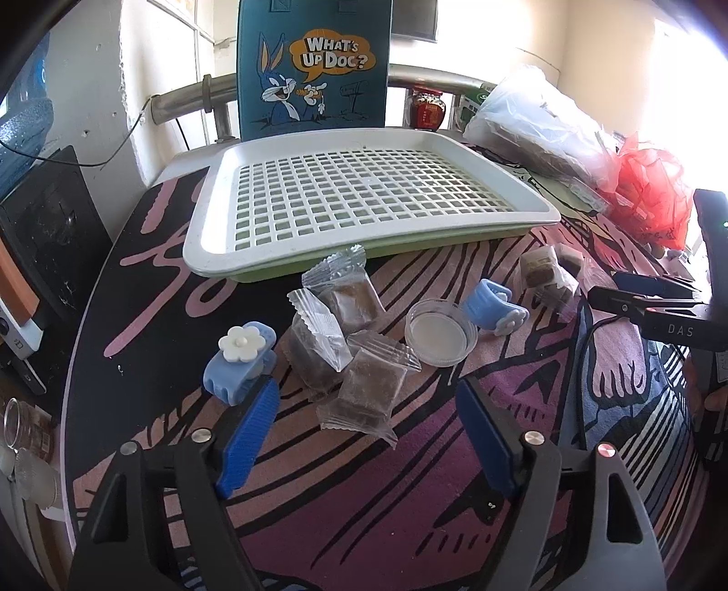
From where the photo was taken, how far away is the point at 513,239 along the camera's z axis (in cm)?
23.4

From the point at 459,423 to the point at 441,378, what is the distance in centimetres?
2.6

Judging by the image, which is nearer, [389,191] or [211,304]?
[211,304]

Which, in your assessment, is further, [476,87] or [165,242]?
[476,87]

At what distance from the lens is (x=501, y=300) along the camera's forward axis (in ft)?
0.487

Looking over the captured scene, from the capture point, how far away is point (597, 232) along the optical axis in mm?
276

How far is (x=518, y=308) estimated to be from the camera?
14.6 centimetres

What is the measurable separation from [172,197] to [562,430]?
42.4 cm

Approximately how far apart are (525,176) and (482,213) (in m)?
0.285

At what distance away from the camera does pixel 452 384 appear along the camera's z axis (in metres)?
0.137

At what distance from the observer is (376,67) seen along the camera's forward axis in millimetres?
350

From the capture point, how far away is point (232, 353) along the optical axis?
0.113 m

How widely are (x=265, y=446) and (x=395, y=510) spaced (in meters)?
0.064

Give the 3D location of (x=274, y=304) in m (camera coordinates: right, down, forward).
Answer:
(-0.056, 0.000, 0.165)

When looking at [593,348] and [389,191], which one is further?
[389,191]

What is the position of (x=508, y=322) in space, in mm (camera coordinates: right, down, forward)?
(84, 10, 149)

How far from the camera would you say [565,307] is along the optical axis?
0.591ft

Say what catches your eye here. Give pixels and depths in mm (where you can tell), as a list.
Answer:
- white slotted tray (214,255): 139 mm
- speaker (50,232)
